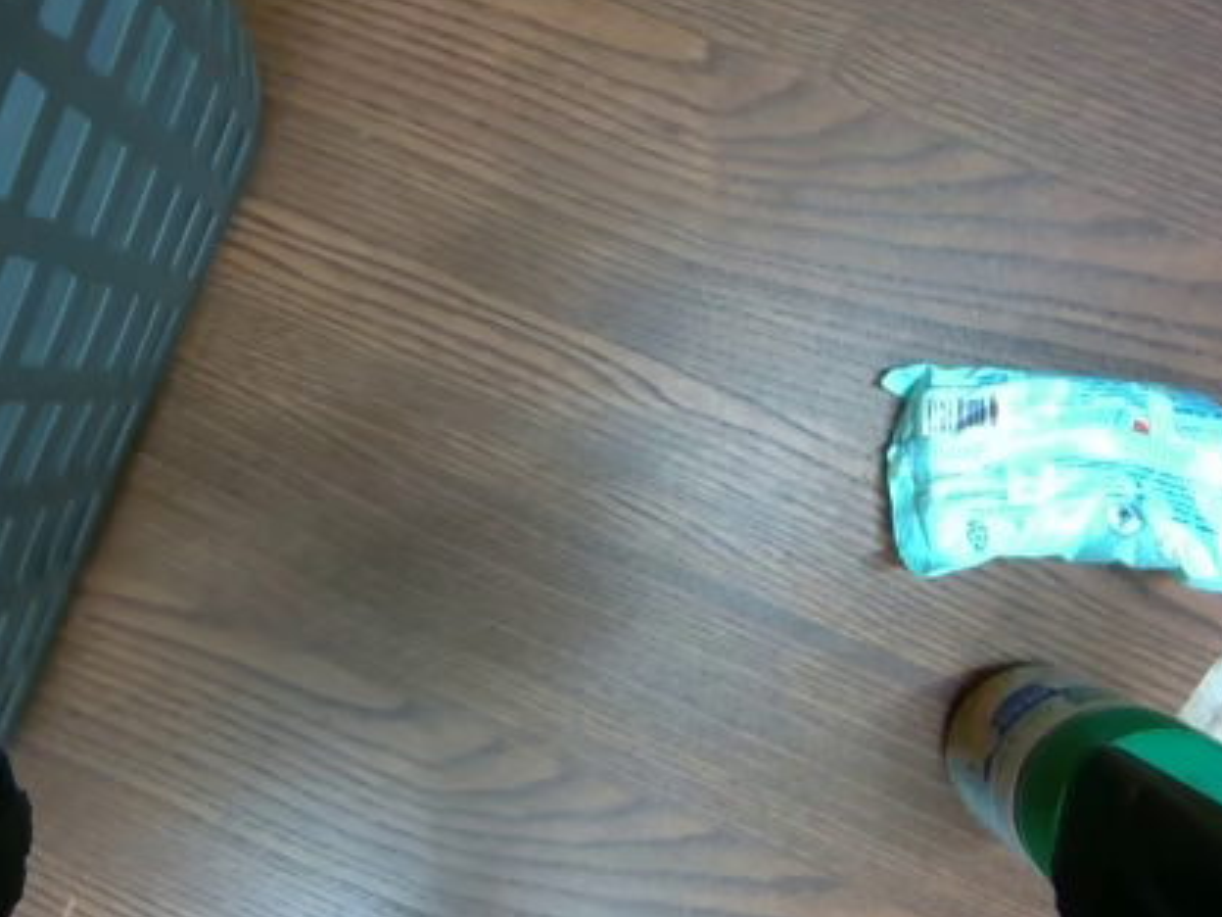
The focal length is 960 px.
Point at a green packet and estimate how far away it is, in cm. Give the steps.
Position in the image: (1050, 465)
Endpoints: (1061, 558), (1071, 376)
Apparent size = sqrt((1071 - 1061)^2 + (558 - 376)^2) = 182 px
Real size ≈ 6.6 cm
Depth = focal length * real size / apparent size = 960 * 6.6 / 182 = 34.8 cm
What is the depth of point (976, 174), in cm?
36.5
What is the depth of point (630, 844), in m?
0.38
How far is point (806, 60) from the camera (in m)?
0.37
